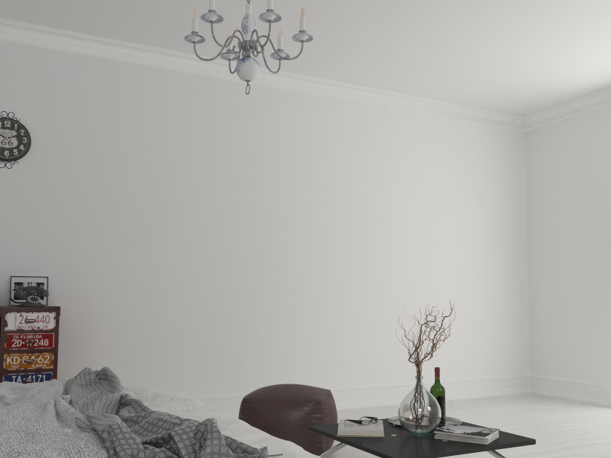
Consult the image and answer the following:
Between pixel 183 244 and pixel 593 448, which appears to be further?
pixel 183 244

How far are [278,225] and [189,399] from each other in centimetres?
286

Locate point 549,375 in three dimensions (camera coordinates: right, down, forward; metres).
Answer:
(2.56, 1.53, 6.69)

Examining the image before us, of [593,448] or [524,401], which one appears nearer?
[593,448]

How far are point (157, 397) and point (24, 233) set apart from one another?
7.78 feet

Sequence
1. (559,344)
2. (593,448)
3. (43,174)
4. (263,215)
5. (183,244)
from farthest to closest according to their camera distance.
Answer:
(559,344) → (263,215) → (183,244) → (43,174) → (593,448)

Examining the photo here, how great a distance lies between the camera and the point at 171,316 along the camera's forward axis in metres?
5.25

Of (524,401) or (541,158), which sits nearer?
(524,401)

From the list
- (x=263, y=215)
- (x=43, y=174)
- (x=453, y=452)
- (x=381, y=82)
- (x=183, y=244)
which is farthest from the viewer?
(x=381, y=82)

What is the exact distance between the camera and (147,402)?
295 cm

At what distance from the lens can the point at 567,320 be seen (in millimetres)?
6531

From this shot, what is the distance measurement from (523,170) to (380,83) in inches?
84.1

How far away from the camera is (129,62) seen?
5302 millimetres

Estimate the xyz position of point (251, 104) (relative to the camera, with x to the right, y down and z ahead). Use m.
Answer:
(-0.48, -1.09, 5.76)

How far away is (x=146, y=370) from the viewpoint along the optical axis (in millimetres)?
5119

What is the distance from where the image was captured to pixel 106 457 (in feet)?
5.46

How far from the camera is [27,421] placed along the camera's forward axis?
7.10ft

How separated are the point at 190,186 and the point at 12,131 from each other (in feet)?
4.52

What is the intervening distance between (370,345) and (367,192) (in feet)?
4.79

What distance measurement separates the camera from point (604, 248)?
6.20 m

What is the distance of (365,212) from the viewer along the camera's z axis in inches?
243

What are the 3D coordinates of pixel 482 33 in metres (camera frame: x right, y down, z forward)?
(1.36, -1.50, 4.98)

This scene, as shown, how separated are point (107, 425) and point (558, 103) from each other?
6100 millimetres
